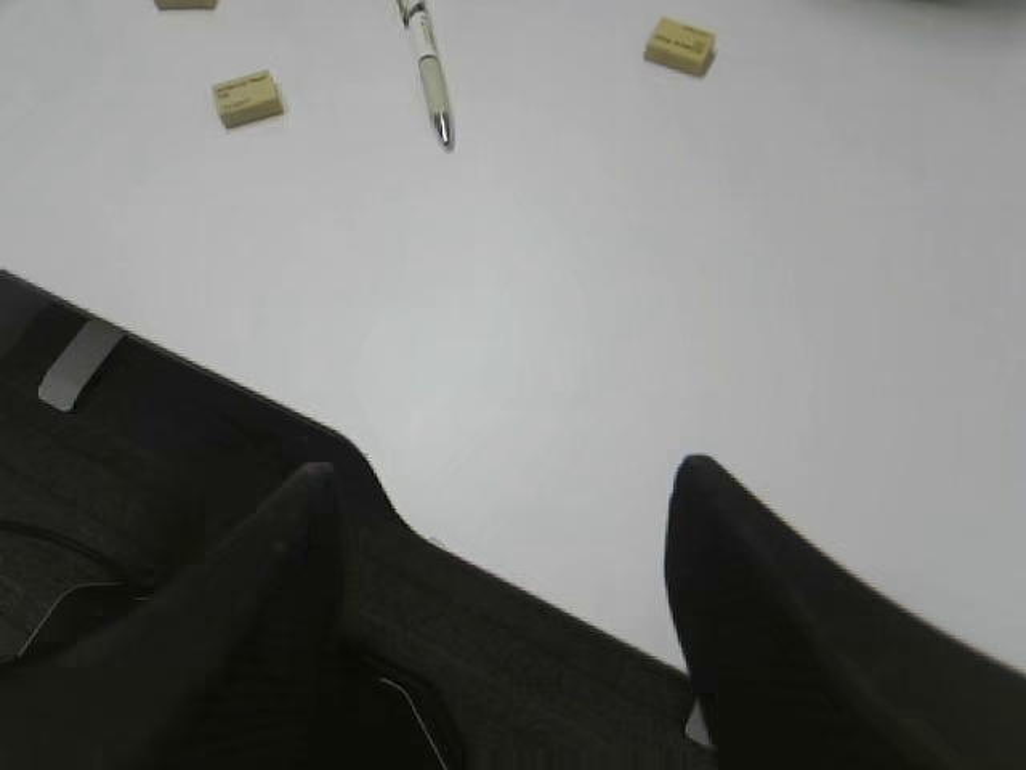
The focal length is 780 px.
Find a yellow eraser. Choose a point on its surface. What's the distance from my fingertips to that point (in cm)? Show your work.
Where the fingertips would meet: pixel (508, 519), depth ≈ 12.1 cm
Yellow eraser: pixel (678, 47), depth ≈ 41.6 cm
Ahead = object depth - fingertip depth = 41.6 - 12.1 = 29.5 cm
Right of the fingertips ≈ 8.7 cm
Down from the fingertips ≈ -18.7 cm
Total distance = √(ahead² + right² + down²) = √(29.5² + 8.7² + (-18.7)²) = 36.0 cm
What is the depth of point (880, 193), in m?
0.39
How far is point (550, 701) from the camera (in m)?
0.99
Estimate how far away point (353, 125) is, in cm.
41.3
